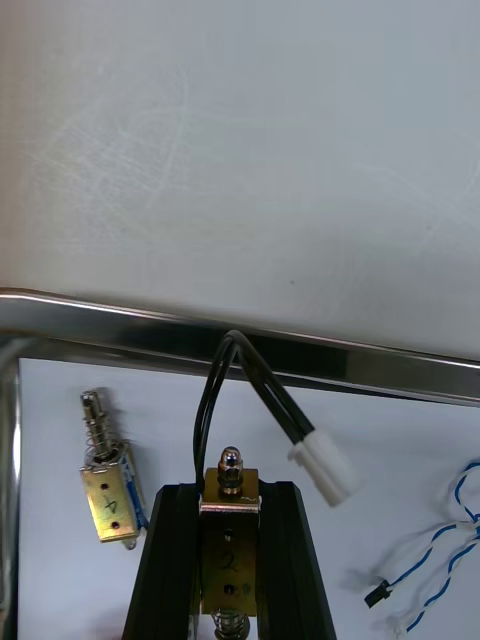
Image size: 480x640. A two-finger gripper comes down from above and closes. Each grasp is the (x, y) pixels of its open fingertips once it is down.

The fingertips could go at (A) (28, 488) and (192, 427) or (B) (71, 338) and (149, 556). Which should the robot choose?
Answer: A

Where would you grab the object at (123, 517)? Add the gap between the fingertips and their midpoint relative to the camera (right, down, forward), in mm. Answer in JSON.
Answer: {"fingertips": [[60, 468], [160, 444]], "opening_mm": 37, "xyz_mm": [-43, 52, 139]}

